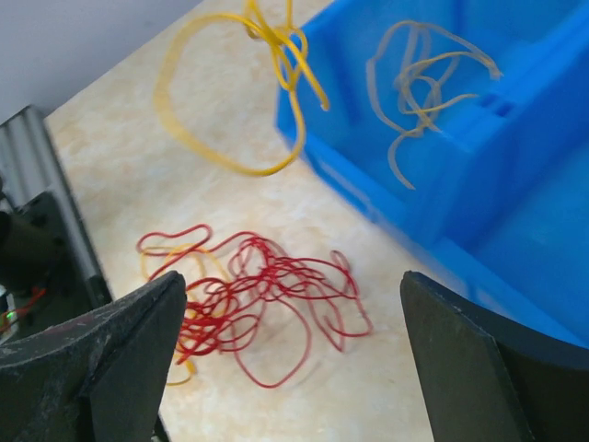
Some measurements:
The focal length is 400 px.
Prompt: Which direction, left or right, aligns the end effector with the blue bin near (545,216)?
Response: Right.

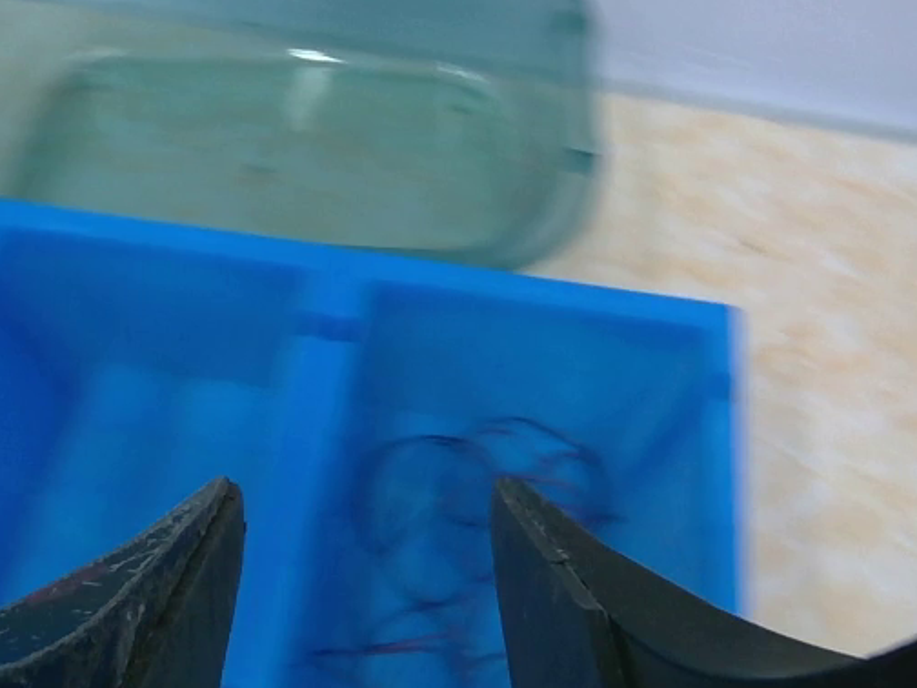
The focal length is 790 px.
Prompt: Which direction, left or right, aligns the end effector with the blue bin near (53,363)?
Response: Left.

